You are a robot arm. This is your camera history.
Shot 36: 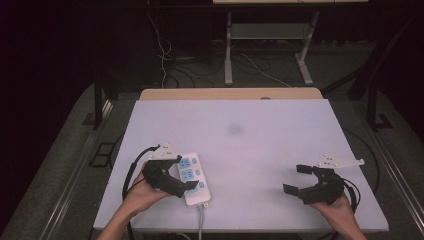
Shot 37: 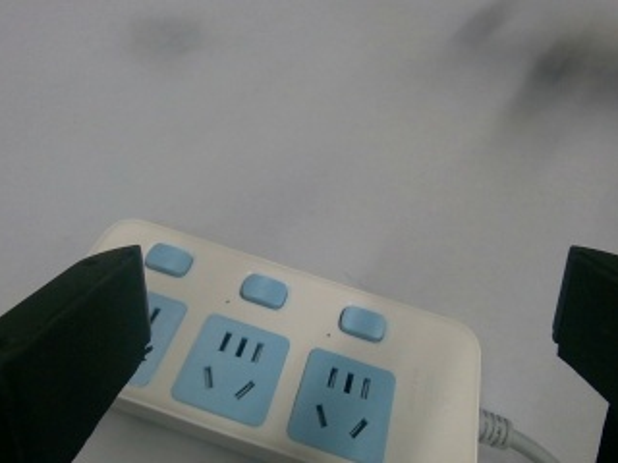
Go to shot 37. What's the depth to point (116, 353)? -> It's roughly 3.0 in from the lens.
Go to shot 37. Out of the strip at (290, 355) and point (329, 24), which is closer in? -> Looks like the strip at (290, 355).
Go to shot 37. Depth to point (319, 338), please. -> Depth: 6.5 in.
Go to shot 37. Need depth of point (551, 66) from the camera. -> That's 13.4 in.
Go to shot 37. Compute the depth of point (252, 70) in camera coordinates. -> Maybe 11.6 in.
